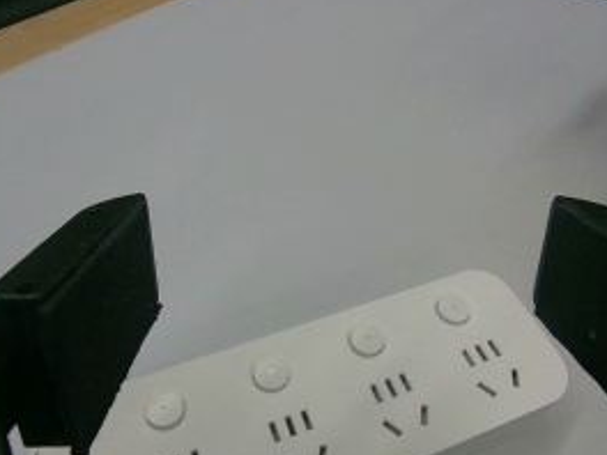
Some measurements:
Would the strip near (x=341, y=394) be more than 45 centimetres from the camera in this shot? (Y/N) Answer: N.
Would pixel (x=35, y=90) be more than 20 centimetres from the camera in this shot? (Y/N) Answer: Y.
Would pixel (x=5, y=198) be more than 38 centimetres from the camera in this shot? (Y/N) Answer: N.
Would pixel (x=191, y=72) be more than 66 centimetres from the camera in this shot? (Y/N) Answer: N.
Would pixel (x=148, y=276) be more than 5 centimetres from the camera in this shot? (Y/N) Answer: Y.
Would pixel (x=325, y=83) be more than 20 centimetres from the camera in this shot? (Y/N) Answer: Y.
